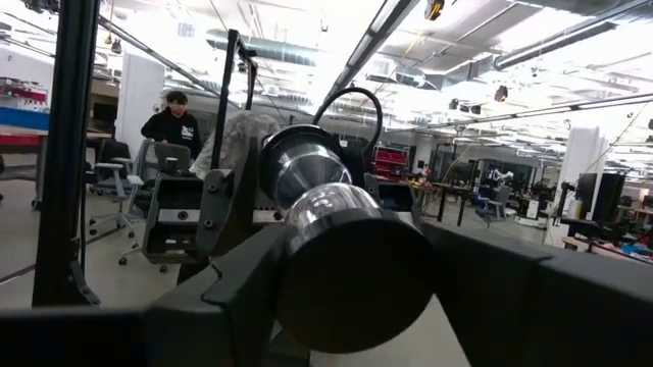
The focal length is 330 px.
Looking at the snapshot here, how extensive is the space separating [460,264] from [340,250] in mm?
30

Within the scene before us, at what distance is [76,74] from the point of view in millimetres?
472

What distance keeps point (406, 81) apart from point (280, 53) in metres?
1.993

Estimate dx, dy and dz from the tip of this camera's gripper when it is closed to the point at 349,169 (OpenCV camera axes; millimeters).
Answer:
(2, -25, 59)

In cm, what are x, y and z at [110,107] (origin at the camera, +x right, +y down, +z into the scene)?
(-284.3, -99.7, 438.7)

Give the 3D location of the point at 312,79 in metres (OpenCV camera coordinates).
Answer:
(-0.188, -1.602, 5.147)

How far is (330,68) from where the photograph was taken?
507.5 centimetres

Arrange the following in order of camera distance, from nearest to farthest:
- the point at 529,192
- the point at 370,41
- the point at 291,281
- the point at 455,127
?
the point at 291,281 → the point at 370,41 → the point at 529,192 → the point at 455,127

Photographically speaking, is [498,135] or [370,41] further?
[498,135]

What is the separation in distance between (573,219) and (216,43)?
5098 millimetres

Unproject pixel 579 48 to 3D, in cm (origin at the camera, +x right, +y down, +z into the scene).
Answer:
(307.8, -162.6, 399.4)

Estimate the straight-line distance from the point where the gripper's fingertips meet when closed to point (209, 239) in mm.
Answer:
118

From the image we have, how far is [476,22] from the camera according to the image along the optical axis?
13.134ft

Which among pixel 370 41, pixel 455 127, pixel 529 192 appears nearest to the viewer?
pixel 370 41

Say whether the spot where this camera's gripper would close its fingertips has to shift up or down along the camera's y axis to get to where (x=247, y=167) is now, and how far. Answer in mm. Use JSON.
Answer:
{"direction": "up", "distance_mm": 26}

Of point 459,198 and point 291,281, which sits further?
point 459,198

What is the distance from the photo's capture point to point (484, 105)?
16.690ft

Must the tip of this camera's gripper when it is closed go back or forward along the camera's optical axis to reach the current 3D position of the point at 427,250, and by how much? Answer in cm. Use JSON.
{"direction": "back", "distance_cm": 1.9}

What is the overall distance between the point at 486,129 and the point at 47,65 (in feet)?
18.592

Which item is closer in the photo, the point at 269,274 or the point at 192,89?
the point at 269,274

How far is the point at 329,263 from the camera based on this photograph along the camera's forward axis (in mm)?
86

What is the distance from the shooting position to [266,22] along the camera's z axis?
15.479 ft

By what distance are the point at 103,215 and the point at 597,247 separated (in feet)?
16.045

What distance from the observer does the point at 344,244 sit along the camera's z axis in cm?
8.5

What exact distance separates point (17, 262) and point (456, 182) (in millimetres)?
5074

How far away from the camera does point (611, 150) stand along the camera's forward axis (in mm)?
4096

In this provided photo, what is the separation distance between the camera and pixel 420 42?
15.432 ft
